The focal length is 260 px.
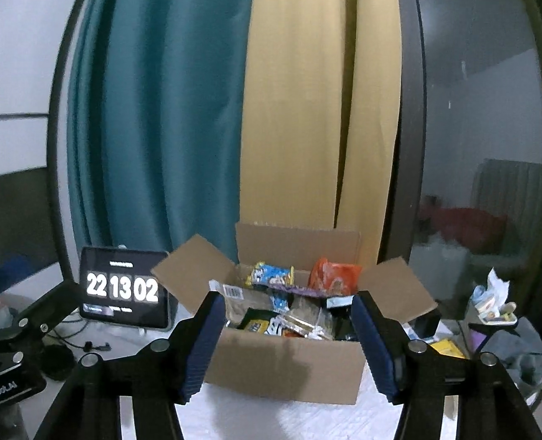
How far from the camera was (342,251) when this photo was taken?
1.731 feet

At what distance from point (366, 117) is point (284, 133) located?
15.3 centimetres

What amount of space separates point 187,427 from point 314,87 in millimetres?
603

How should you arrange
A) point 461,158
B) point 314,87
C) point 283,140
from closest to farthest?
point 314,87 < point 283,140 < point 461,158

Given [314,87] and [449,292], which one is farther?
[449,292]

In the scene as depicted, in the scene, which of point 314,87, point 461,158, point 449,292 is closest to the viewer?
point 314,87

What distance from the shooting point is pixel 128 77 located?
453mm

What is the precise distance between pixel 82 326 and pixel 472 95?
1.128 meters

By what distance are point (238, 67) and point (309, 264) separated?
0.456 meters

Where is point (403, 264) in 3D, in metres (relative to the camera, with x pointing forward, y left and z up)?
(0.473, -0.273, -0.092)

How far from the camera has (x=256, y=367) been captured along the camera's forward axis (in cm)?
34.3

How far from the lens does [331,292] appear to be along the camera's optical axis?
52.8 centimetres

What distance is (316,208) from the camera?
50.3 cm

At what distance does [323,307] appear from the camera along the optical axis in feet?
1.439

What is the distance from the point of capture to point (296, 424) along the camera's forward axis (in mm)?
303

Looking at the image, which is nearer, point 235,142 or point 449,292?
point 235,142

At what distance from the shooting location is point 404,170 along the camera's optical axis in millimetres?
489

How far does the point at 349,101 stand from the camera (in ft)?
1.373

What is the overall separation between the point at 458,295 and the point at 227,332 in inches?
29.09

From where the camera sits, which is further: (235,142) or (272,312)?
(235,142)

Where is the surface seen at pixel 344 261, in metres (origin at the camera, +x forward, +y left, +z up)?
(0.537, -0.158, -0.091)

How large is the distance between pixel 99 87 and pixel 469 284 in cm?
121.5

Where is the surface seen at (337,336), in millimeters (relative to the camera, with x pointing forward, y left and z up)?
(389, -110, -196)
